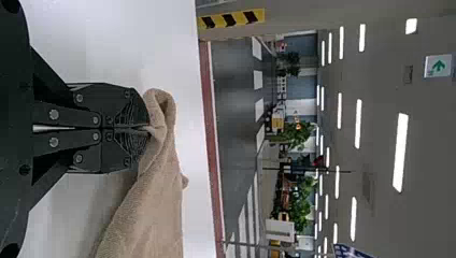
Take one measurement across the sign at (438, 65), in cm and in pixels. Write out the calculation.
Physical size ≈ 22.2 cm
Edge pixels: (438, 55), (438, 76)
Size in the image = 76 − 55 = 21 px
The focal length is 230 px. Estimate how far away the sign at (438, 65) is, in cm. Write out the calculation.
Distance = focal length × physical size / size in the image = 230 × 22.2 / 21 = 243.1 cm
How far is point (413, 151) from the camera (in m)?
3.291
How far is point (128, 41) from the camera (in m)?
0.331
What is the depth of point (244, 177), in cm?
516.0
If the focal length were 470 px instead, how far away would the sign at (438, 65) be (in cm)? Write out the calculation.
Distance = focal length × physical size / size in the image = 470 × 22.2 / 21 = 496.9 cm
